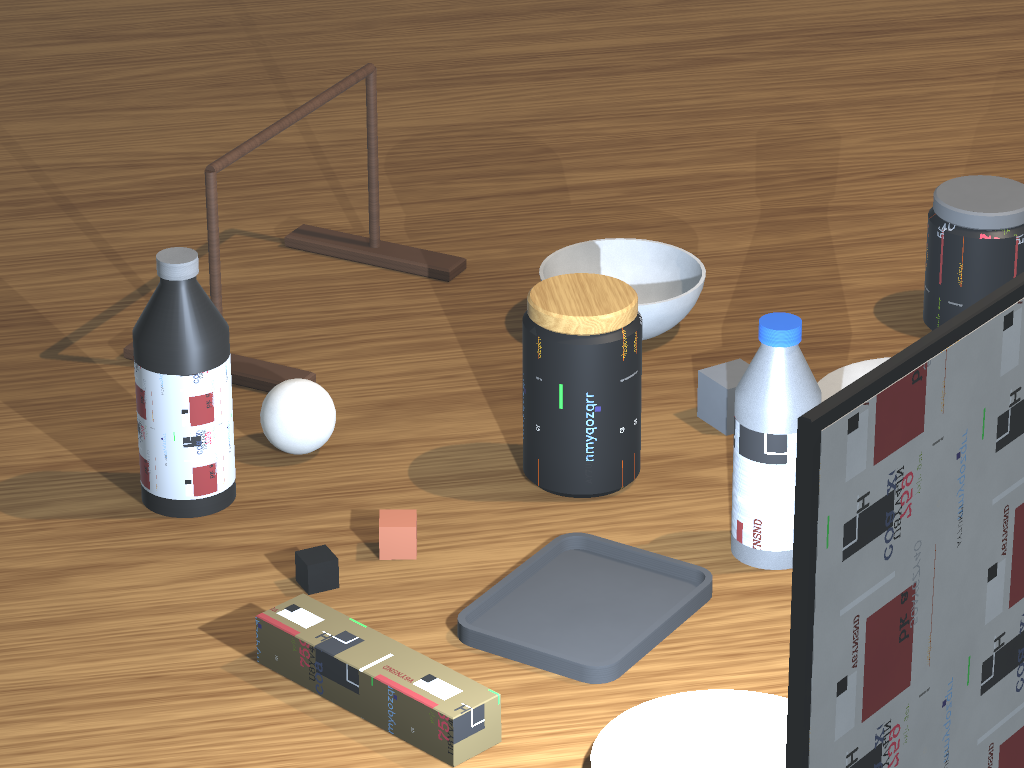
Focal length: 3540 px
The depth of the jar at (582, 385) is 2.56 m.
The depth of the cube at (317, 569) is 2.47 m.
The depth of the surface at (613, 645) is 2.41 m.
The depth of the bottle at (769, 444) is 2.47 m.
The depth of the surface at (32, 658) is 2.40 m.
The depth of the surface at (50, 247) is 3.02 m.
